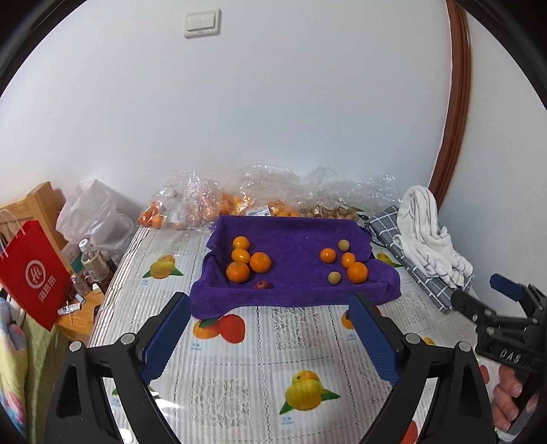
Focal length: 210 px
Of the counter located at [259, 345] and the purple towel located at [290, 269], the more distant from the viewpoint is the purple towel.
Judging by eye, the surface at [278, 177] is 20.2 inches from the camera.
In this photo, of the surface at [108, 298] and the surface at [127, 150], the more distant one is the surface at [127, 150].
The camera sees the largest located at [357, 271] at a depth of 14.5 inches.
The surface at [390, 304] lies at roughly 13.6 inches from the camera.
Of the surface at [215, 195] and the surface at [253, 282], the more distant from the viewpoint is the surface at [215, 195].
